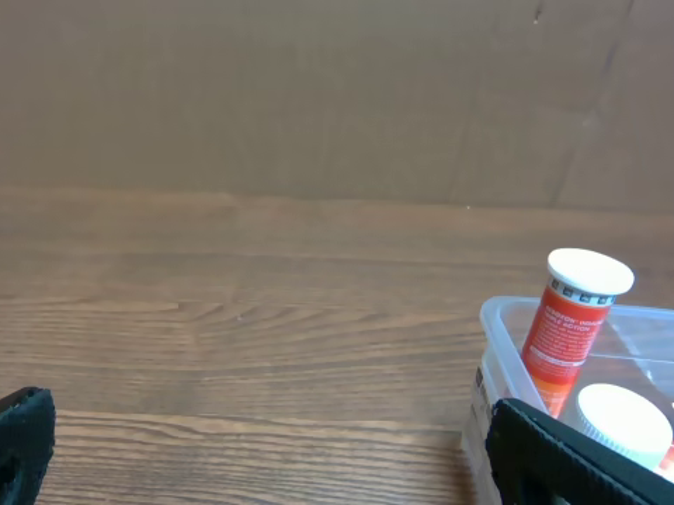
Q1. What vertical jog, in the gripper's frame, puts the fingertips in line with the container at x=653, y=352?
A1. Down by 0.096 m.

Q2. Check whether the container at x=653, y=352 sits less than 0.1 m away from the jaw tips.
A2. No.

